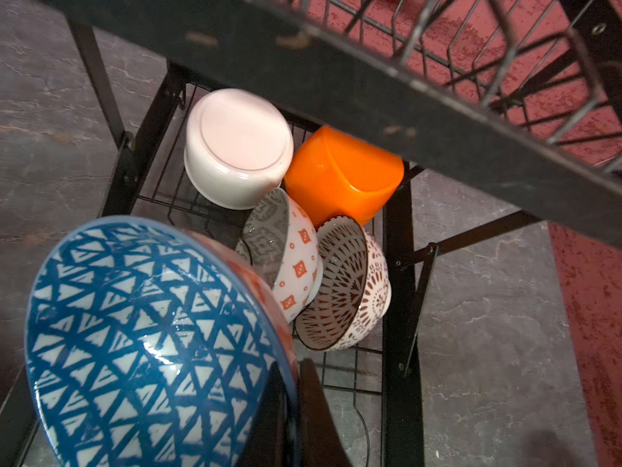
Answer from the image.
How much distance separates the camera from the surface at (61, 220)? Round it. about 22 centimeters
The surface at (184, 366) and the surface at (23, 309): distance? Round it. about 18 centimeters
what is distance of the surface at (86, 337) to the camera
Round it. about 11 centimeters
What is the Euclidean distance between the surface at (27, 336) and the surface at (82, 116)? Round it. about 26 centimeters
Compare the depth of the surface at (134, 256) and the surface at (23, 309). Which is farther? the surface at (23, 309)
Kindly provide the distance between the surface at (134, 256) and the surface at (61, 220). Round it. about 19 centimeters
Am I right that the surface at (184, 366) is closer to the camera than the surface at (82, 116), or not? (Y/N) Y
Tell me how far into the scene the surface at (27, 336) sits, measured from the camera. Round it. about 10 centimeters
